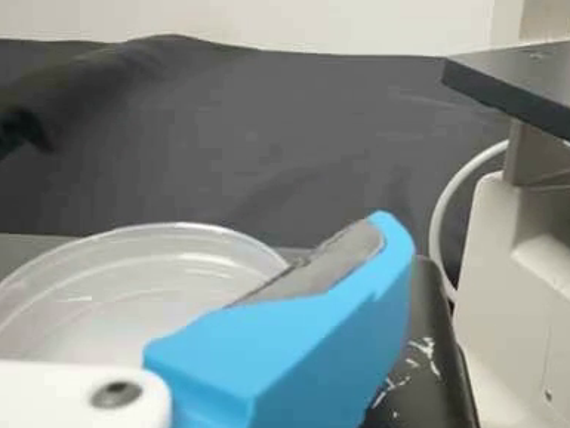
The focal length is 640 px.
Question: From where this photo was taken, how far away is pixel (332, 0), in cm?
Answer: 80

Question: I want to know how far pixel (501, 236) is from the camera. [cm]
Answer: 27

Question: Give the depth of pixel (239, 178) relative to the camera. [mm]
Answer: 491

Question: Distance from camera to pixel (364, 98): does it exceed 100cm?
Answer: no

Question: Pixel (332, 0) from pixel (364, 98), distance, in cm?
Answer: 23

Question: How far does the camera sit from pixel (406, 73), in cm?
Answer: 70

